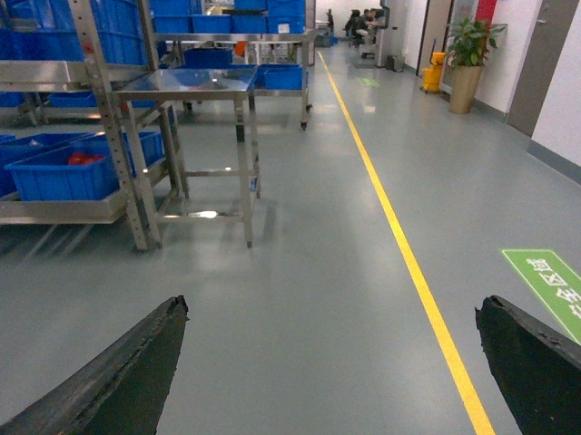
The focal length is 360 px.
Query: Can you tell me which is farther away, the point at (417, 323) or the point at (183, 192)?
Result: point at (183, 192)
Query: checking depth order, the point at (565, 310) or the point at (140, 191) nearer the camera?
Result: point at (565, 310)
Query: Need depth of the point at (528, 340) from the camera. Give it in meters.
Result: 0.08
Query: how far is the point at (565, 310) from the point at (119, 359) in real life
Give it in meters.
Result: 1.87
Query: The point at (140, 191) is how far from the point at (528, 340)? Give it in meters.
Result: 1.86
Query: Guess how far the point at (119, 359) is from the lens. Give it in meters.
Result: 0.07
